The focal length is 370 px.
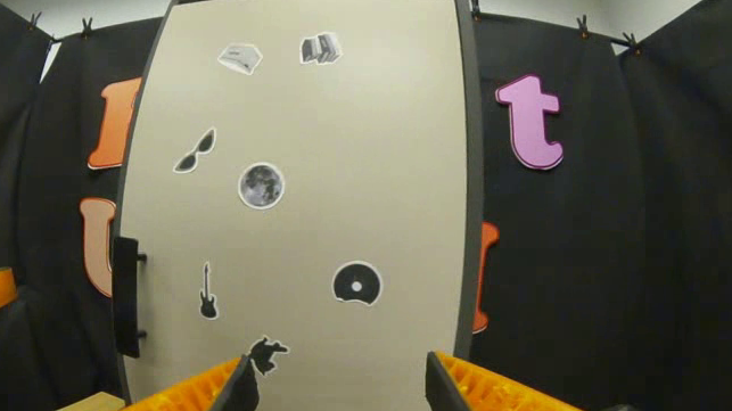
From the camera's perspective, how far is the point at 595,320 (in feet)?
2.73

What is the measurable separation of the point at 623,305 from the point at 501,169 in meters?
0.56

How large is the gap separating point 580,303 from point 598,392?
1.023ft

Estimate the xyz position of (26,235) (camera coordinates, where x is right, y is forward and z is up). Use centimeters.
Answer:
(-82.0, 59.7, -9.4)

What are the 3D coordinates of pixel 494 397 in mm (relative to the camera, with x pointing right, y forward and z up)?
(45, 102, -74)

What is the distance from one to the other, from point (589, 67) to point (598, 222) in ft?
1.85

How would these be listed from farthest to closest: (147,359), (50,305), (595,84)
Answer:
(595,84), (50,305), (147,359)

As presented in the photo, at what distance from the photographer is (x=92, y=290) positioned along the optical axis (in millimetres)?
651

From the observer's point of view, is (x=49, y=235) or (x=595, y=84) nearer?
(x=49, y=235)

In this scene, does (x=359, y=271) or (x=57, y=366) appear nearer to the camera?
(x=359, y=271)

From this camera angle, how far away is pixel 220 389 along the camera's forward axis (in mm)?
106

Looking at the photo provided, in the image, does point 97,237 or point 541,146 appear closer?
point 97,237

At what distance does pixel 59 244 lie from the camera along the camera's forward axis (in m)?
0.63

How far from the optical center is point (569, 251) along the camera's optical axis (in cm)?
97.4

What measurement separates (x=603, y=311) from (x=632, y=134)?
0.55 meters

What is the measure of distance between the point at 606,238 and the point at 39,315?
1535 mm

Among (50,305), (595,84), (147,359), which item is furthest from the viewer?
(595,84)

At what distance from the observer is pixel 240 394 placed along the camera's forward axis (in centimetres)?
11.6

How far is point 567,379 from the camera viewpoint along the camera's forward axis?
2.794 feet

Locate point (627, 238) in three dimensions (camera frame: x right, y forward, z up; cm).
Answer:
(70.1, 78.7, -10.5)

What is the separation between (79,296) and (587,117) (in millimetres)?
1515

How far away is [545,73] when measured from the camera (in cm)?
101.9

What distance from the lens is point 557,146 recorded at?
99.5 centimetres
